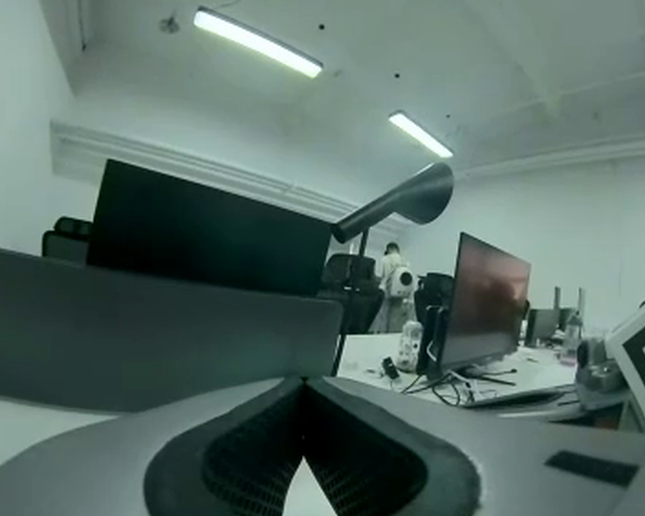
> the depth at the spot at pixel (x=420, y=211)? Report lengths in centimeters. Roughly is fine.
58 centimeters
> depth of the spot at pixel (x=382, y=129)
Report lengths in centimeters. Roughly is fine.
386 centimeters
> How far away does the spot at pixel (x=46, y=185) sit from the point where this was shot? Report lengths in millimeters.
2073 millimeters
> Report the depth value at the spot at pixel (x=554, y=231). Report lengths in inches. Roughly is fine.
121 inches
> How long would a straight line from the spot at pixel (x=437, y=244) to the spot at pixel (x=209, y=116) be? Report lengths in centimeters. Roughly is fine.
378 centimeters
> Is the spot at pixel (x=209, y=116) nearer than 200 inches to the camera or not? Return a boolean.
true
